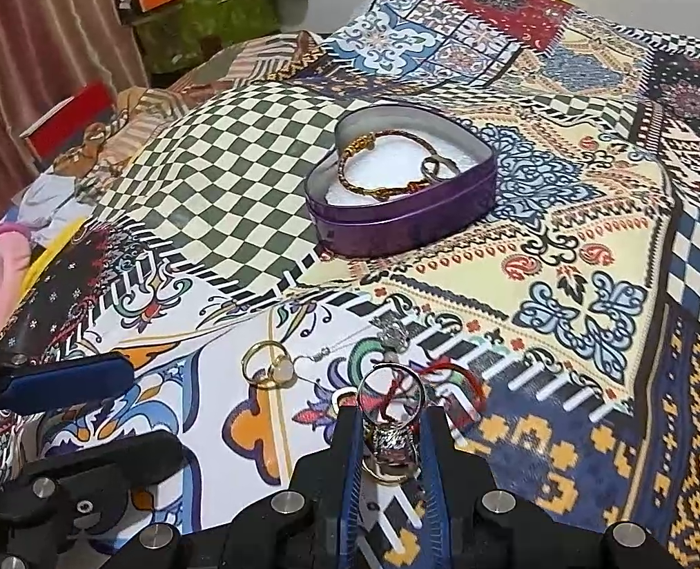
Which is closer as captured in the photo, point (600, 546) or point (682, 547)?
point (600, 546)

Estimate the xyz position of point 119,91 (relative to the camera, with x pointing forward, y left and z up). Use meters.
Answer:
(1.517, 1.007, 0.845)

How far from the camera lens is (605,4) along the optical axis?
0.916 meters

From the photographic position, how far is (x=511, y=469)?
114 millimetres

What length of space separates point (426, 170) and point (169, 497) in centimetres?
19.5

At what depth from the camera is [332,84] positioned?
0.377 meters

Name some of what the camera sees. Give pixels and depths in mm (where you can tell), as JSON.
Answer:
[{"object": "silver ring", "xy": [391, 395]}, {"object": "red thread", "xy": [457, 374]}, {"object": "patchwork bedspread", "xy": [605, 246], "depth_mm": 171}, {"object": "gold band", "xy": [388, 474]}]

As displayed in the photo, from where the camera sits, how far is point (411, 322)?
6.26 inches

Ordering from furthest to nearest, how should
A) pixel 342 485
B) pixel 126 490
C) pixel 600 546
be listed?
pixel 126 490
pixel 342 485
pixel 600 546

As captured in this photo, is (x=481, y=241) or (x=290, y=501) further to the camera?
(x=481, y=241)

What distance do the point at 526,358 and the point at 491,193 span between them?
0.109 metres

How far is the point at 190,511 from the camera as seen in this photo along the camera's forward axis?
4.37 inches

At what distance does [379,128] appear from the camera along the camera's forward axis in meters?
0.253

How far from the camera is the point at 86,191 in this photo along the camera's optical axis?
67.9 centimetres

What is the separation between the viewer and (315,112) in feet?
0.995

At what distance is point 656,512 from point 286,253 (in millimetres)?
215

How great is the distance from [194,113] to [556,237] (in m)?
0.317

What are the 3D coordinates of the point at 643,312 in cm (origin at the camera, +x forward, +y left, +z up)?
(15.0, -12.4, -1.0)
